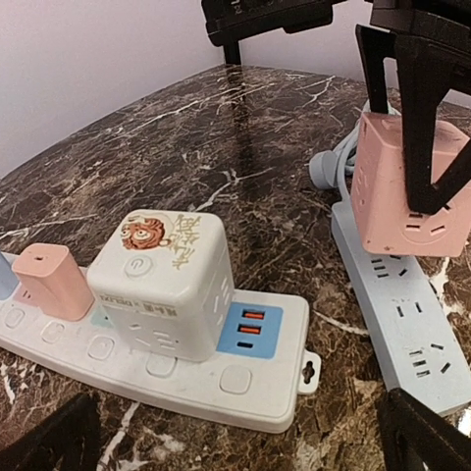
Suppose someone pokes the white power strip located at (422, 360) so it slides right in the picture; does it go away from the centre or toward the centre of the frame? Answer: away from the centre
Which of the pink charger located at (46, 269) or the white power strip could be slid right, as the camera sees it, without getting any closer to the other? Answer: the white power strip
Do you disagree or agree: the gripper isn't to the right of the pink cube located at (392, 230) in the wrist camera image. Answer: agree
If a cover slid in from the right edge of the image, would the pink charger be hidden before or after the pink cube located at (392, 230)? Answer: after
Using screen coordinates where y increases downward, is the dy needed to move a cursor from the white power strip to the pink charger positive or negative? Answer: negative
